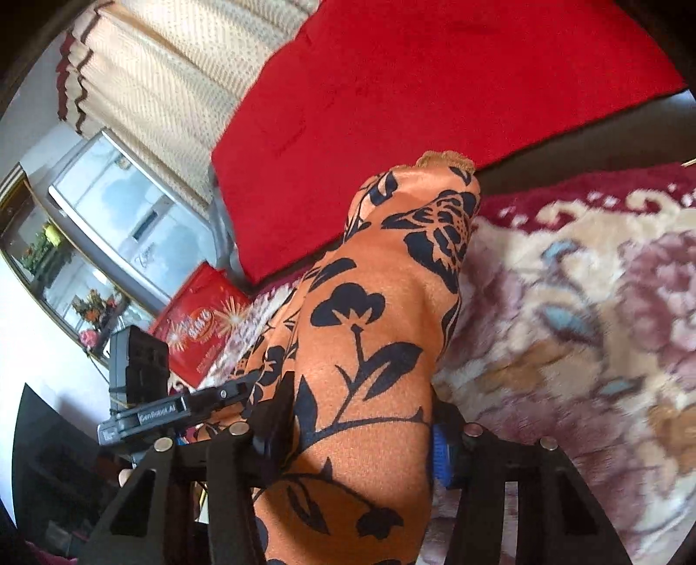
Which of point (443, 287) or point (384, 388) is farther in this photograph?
point (443, 287)

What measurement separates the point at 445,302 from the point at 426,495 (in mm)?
81

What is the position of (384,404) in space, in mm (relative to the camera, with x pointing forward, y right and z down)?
(82, 12, 33)

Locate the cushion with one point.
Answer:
[435,87]

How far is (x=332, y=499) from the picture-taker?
6.6 cm

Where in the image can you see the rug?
(587, 326)

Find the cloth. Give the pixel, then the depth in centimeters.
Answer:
(374, 330), 9.5 centimeters

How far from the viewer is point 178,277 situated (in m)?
1.33

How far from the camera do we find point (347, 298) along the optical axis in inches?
4.09

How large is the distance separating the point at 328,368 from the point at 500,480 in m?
0.07

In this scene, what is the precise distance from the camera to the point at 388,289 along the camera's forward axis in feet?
0.34

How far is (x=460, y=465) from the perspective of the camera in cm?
6.3

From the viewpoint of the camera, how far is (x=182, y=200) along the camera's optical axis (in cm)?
131.6

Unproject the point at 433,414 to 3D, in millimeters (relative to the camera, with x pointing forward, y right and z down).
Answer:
(87, 31, 41)

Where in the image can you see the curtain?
(165, 78)

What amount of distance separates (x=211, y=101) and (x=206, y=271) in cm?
82.1

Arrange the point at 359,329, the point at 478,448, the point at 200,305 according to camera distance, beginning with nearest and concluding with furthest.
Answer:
1. the point at 478,448
2. the point at 359,329
3. the point at 200,305

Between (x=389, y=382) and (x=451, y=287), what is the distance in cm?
5.8

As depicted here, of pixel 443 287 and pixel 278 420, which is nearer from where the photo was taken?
pixel 278 420

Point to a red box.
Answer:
(200,326)

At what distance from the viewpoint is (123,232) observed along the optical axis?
3.661ft

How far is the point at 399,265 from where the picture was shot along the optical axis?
11.5 centimetres
